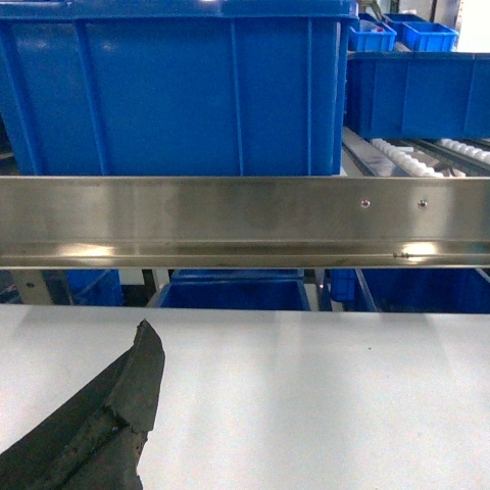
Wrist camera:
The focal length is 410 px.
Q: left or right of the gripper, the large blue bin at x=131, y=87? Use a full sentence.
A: To reach the large blue bin at x=131, y=87, the hand has to go left.
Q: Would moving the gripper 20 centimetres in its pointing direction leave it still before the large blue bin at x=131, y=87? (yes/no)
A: yes
